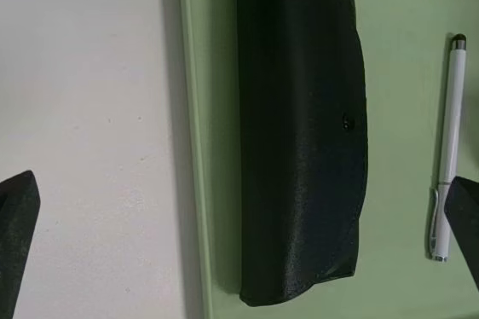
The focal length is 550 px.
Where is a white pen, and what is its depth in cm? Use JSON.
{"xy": [458, 56], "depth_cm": 33.2}
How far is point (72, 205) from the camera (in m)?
0.26
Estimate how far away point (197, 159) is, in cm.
27.6
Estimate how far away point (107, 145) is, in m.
0.27
